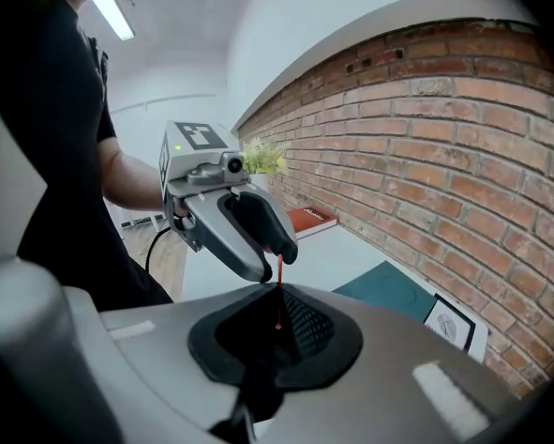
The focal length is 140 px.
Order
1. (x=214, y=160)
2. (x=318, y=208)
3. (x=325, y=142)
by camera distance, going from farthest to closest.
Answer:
(x=318, y=208)
(x=325, y=142)
(x=214, y=160)

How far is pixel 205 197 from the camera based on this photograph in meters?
0.131

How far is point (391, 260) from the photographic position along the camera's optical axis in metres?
0.377

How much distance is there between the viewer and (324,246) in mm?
469

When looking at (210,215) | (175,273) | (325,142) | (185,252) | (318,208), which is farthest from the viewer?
(185,252)

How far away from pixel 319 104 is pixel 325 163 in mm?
280

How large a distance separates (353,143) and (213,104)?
272.8 cm

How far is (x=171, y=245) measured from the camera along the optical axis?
1.632 metres

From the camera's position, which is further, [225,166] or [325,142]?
[325,142]

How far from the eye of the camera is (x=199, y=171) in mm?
135

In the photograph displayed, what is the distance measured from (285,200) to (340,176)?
562 mm

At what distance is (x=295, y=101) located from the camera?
644 millimetres

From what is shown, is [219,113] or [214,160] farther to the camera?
[219,113]

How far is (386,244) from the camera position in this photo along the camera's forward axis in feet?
1.306

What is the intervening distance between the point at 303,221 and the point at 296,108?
2.091 ft

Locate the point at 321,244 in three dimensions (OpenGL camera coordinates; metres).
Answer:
(0.156, -0.079, -0.478)

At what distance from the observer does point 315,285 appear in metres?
0.329

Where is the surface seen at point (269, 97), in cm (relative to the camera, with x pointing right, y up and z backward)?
(-5.9, 85.9, -78.2)

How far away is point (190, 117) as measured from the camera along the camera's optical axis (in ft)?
6.222

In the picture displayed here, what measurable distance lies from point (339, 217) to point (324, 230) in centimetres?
9.9

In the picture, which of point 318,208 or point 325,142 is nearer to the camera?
point 325,142

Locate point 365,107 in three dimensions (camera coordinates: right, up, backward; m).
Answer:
(0.288, 0.375, -0.338)

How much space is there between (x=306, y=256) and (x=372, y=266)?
208mm
